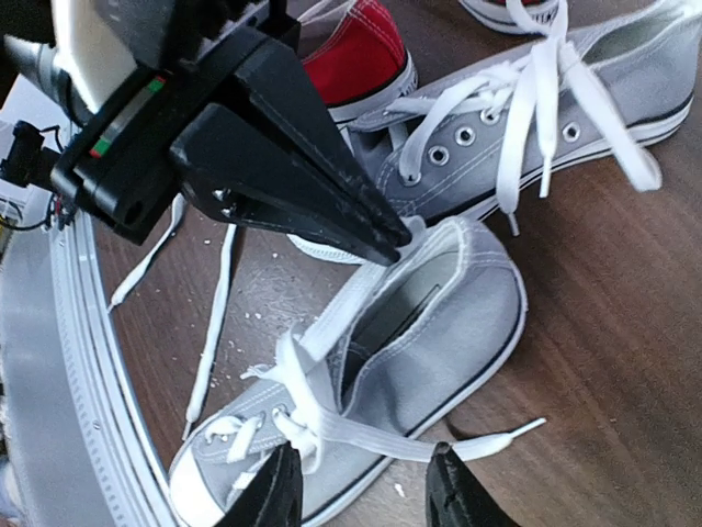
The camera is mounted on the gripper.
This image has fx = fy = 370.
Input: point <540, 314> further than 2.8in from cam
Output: yes
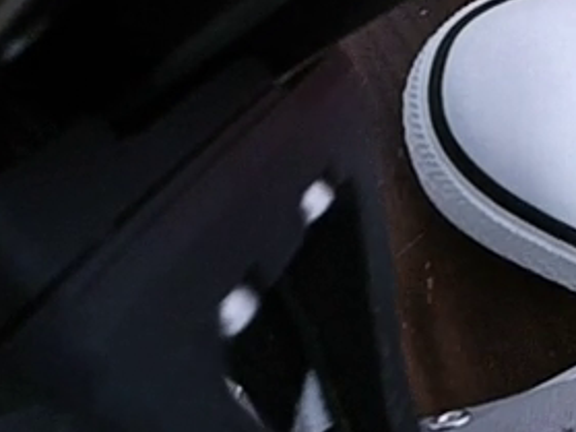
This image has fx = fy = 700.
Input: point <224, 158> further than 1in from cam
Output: yes
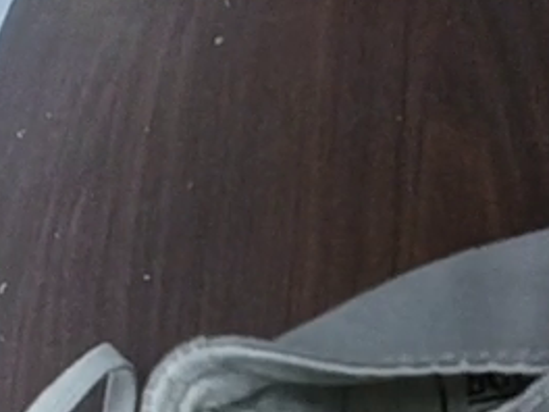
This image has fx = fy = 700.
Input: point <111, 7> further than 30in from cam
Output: no
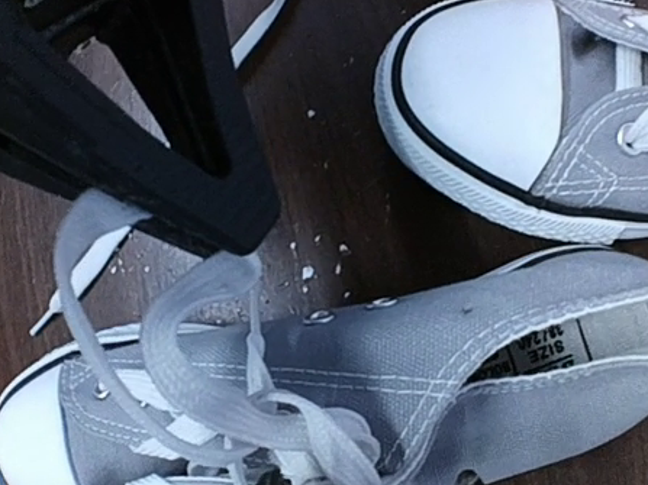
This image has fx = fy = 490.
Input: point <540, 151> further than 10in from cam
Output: no
